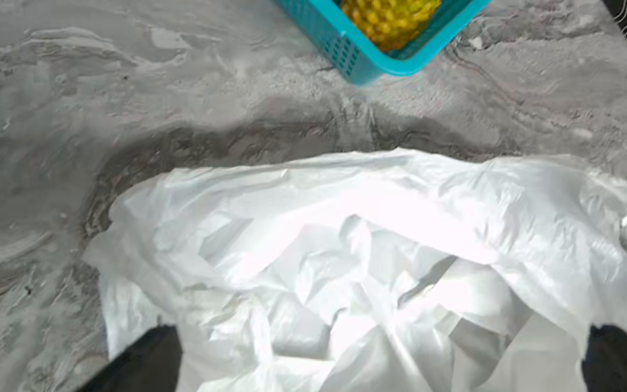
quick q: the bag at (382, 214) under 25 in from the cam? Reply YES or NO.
YES.
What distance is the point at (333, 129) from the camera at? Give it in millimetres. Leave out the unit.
430
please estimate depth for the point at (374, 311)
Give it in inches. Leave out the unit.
14.8
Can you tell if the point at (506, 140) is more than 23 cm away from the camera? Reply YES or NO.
YES.
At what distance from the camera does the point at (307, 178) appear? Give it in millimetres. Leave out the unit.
293
